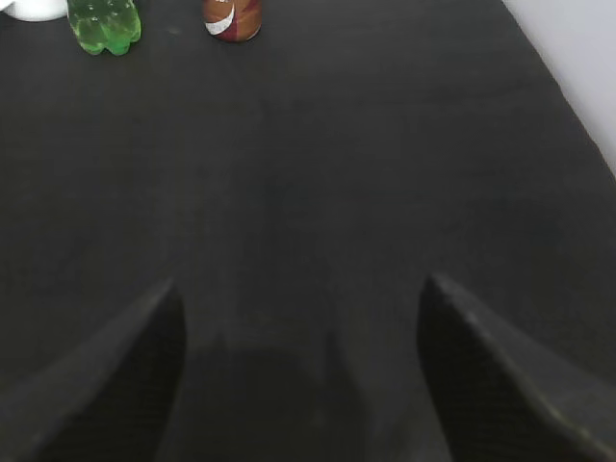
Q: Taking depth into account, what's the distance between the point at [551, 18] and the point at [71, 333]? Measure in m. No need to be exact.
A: 0.47 m
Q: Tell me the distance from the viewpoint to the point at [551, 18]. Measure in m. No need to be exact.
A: 0.44 m
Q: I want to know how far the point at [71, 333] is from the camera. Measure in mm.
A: 273 mm
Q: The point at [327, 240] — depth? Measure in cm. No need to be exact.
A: 31 cm
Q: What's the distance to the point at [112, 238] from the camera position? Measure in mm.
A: 311 mm
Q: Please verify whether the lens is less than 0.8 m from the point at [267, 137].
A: yes
